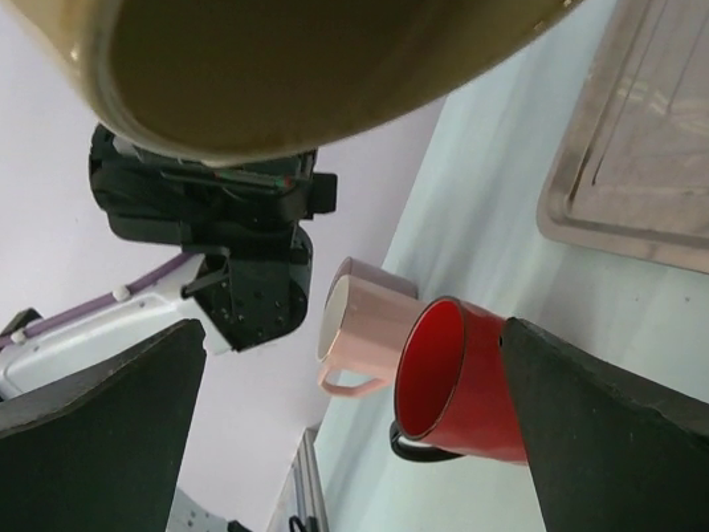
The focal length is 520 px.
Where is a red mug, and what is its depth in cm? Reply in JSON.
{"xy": [453, 409], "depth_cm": 27.3}
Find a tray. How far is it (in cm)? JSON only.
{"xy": [660, 177], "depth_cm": 29.9}
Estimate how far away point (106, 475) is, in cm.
9.3
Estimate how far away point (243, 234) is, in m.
0.314
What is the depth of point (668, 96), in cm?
31.7
